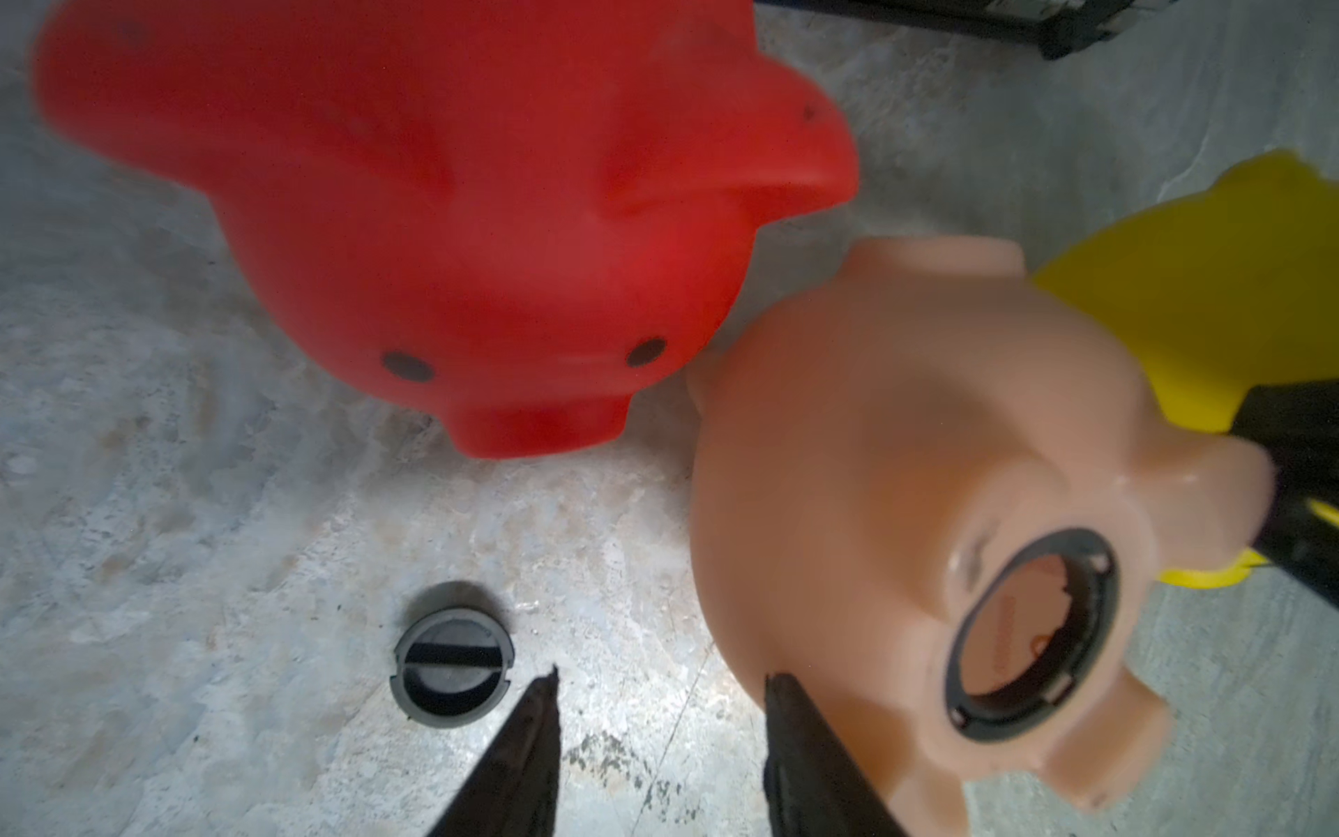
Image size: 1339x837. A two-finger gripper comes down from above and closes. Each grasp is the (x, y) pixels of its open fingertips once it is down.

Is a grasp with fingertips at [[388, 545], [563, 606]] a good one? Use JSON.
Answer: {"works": false, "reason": "slips"}

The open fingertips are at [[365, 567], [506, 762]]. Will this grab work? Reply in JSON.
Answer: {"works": true}

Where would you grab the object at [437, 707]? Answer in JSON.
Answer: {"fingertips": [[360, 641], [545, 673]]}

